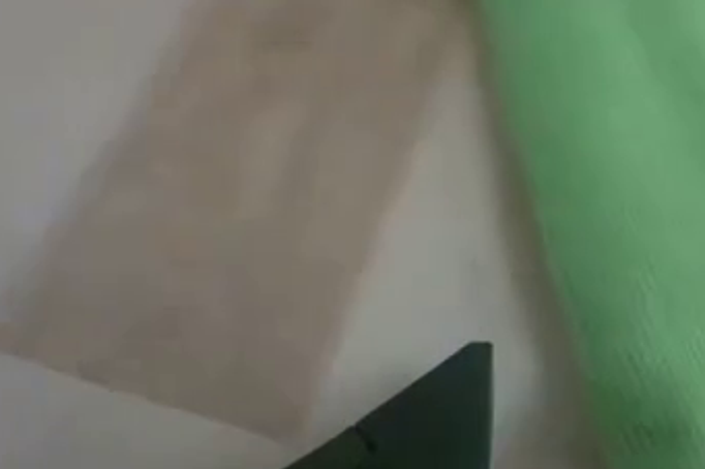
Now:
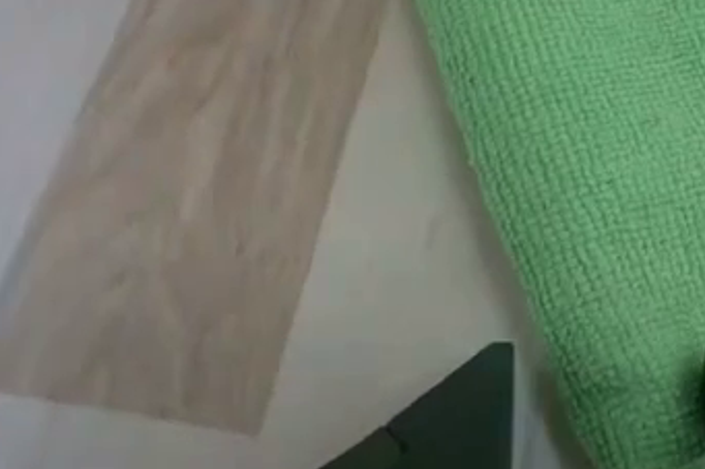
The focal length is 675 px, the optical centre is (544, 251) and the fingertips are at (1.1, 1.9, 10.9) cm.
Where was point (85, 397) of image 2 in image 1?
[116, 379]
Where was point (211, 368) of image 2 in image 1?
[255, 366]
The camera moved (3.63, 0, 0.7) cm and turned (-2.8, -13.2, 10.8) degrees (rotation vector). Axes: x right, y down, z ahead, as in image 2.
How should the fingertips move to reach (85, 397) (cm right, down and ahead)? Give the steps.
In image 1: (116, 379)
Lens distortion: small
With the camera's turn undone = (116, 379) rotated by (2.8, 13.2, -10.8) degrees = (335, 389)
Disparity in x = 335 - 85 = 250 px
Pixels from centre = 335 - 544 = -209 px
Depth = (focal length * move right - pixels from centre * move ahead) / disparity = (675 * 3.63 - (-209) * 0.7) / 250 = (2450.25 - (-146.3)) / 250 = 2596.55 / 250 = 10.4 cm
Right of the camera = (x - centre x) * depth / focal length = (85 - 544) * 10.4 / 675 = -7.1 cm
Down from the camera = (y - centre y) * depth / focal length = (397 - 251) * 10.4 / 675 = 2.2 cm
From the fingertips = (right, down, depth) - fingertips = (-7.1, 2.2, 10.4) - (1.1, 1.9, 10.9) = (-8.2, 0.3, -0.5) cm
Between the fingers? no
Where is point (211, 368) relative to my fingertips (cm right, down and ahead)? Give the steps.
In image 1: (255, 366)
Lens distortion: small
With the camera's turn undone = (255, 366) rotated by (2.8, 13.2, -10.8) degrees = (447, 361)
Disparity in x = 447 - 211 = 236 px
Pixels from centre = 447 - 544 = -97 px
Depth = (focal length * move right - pixels from centre * move ahead) / disparity = (675 * 3.63 - (-97) * 0.7) / 236 = (2450.25 - (-67.9)) / 236 = 2518.15 / 236 = 10.7 cm
Right of the camera = (x - centre x) * depth / focal length = (211 - 544) * 10.7 / 675 = -5.3 cm
Down from the camera = (y - centre y) * depth / focal length = (368 - 251) * 10.7 / 675 = 1.9 cm
From the fingertips = (right, down, depth) - fingertips = (-5.3, 1.9, 10.7) - (1.1, 1.9, 10.9) = (-6.4, 0.0, -0.2) cm
Between the fingers? no
